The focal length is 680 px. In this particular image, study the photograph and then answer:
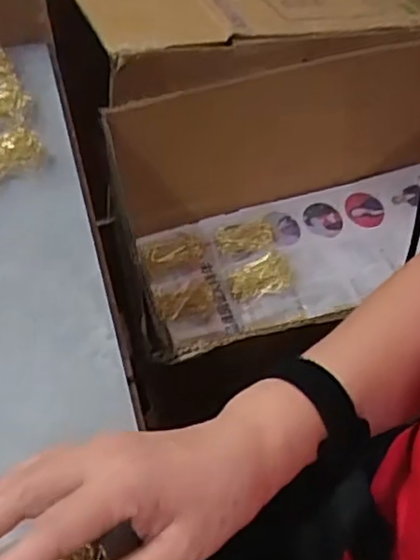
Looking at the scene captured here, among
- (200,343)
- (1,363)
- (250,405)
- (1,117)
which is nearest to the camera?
(250,405)

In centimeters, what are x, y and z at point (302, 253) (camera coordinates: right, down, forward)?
(11.4, -3.2, 83.6)

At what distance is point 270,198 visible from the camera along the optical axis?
0.896 meters

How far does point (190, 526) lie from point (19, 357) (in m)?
0.186

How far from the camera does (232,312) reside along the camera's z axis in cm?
78.5

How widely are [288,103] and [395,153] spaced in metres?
0.199

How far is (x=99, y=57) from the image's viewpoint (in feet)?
2.971

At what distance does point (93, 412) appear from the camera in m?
0.411

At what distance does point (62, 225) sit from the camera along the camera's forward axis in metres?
0.509

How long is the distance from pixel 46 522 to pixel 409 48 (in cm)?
69.4

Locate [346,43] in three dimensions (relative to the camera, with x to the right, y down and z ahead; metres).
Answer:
(0.184, -0.317, 0.933)

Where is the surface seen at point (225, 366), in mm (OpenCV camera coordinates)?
(12, 67, 523)

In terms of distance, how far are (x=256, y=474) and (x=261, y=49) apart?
0.666 metres

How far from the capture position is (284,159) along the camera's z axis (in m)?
0.858

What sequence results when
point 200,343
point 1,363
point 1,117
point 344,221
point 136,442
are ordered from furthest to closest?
point 344,221 > point 1,117 > point 200,343 > point 1,363 > point 136,442

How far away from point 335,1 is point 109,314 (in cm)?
70.4

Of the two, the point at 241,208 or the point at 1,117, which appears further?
the point at 241,208

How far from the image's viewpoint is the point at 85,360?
434 millimetres

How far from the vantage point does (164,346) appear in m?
0.531

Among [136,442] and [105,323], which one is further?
[105,323]

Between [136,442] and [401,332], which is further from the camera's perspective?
[401,332]

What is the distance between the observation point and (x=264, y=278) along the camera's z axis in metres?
0.796

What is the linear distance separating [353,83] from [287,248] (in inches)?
8.17
